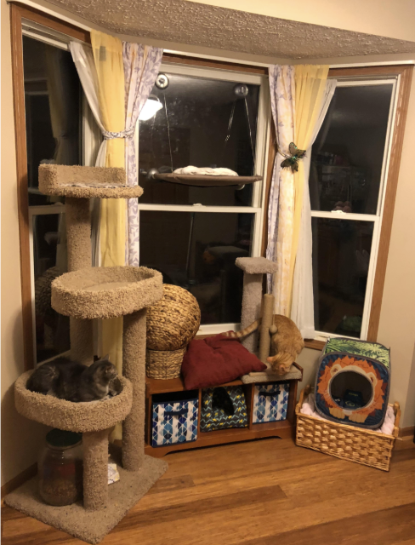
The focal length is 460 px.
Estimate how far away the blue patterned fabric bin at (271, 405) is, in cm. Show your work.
Opposite edges: (271, 383), (271, 421)
True span ≈ 21.8 cm
Span in pixels = 421 - 383 = 38 px
Depth = focal length * true span / span in pixels = 460 * 21.8 / 38 = 263.9 cm
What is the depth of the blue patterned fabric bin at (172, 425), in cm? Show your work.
Opposite edges: (174, 401), (174, 444)
True span ≈ 22.3 cm
Span in pixels = 444 - 401 = 43 px
Depth = focal length * true span / span in pixels = 460 * 22.3 / 43 = 238.6 cm
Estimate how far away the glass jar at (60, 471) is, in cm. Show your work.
Opposite edges: (59, 429), (59, 506)
True span ≈ 32.9 cm
Span in pixels = 506 - 429 = 77 px
Depth = focal length * true span / span in pixels = 460 * 32.9 / 77 = 196.5 cm
